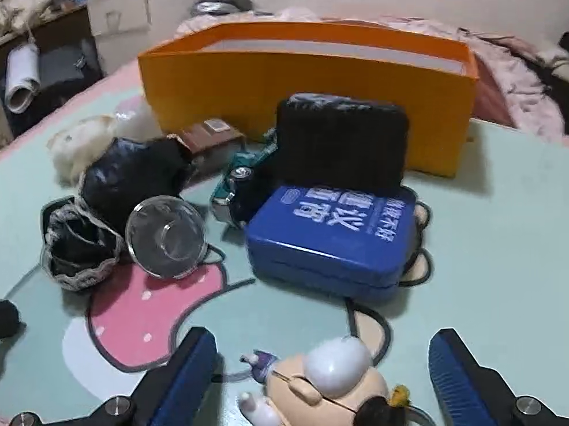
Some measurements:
As for the small figurine keychain and the blue tin, the farther away is the blue tin.
A gripper closing on the black case needs an opening of about 5.6 centimetres.
